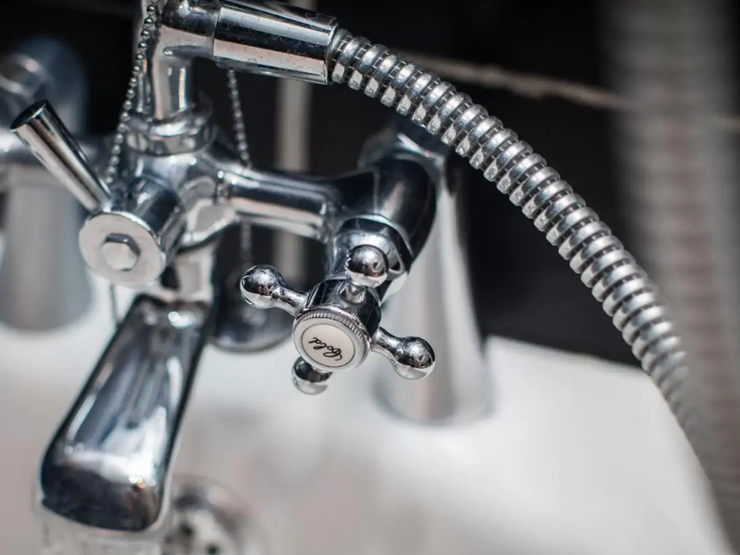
Question: The cross-head tap handle at pixel (337, 320) and the flexible metal shower hose at pixel (587, 261): distance, in inches? Just the number.
Answer: 3.5

Question: Jaw opening for the cross-head tap handle at pixel (337, 320), in inches? Just the number.
Answer: 2.7

